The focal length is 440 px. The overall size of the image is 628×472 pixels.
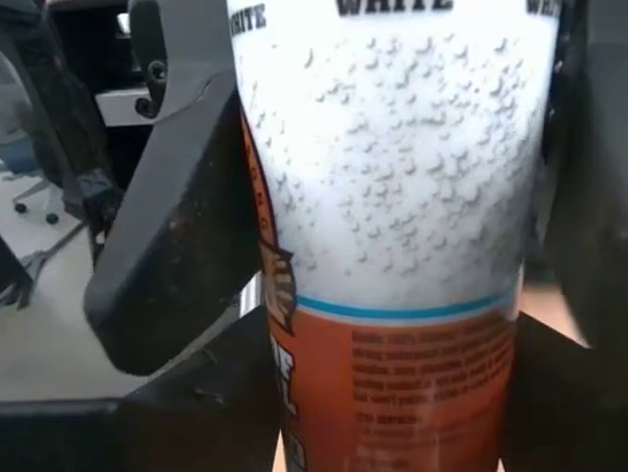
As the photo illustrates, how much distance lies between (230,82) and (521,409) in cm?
7.4

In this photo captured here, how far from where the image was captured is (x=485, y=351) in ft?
0.206

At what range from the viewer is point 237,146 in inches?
2.61

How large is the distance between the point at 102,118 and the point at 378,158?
0.336 feet

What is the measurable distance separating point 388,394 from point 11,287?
8.872 feet

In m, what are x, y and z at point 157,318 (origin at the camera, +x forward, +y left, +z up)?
(0.050, 0.018, -0.009)

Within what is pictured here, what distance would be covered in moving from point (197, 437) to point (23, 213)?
11.510ft

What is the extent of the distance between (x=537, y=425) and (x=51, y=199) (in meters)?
3.496

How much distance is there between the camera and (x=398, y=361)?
0.202ft

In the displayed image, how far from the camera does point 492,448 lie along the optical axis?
0.072 m

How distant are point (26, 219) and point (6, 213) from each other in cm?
22.1

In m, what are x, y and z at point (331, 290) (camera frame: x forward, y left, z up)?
(0.060, -0.003, -0.008)

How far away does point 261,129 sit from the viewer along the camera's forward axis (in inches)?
2.34

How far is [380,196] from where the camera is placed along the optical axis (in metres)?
0.055

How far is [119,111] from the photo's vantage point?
127 millimetres

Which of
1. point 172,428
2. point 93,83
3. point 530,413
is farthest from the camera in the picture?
point 93,83

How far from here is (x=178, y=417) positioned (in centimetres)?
4.7

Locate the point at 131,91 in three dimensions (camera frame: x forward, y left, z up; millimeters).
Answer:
(127, 52, 41)

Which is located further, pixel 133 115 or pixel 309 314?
pixel 133 115

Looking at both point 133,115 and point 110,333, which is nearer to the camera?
point 110,333

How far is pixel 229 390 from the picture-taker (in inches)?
2.43

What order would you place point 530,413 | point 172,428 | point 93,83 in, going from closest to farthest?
point 172,428 < point 530,413 < point 93,83
